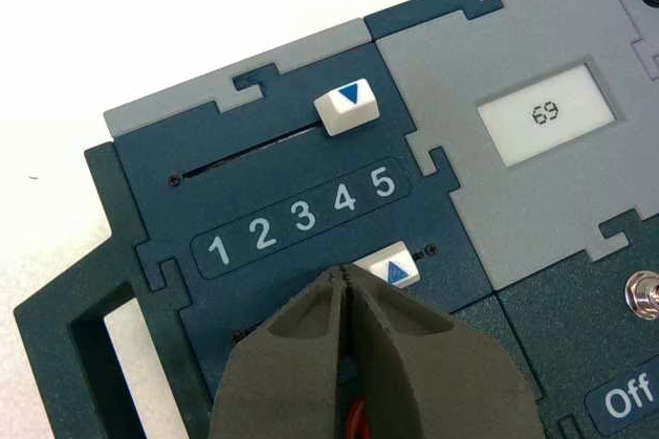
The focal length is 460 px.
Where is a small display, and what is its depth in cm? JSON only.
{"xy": [557, 109], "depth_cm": 16.8}
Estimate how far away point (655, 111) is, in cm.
17.0
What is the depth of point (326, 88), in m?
0.162
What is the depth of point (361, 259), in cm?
15.0
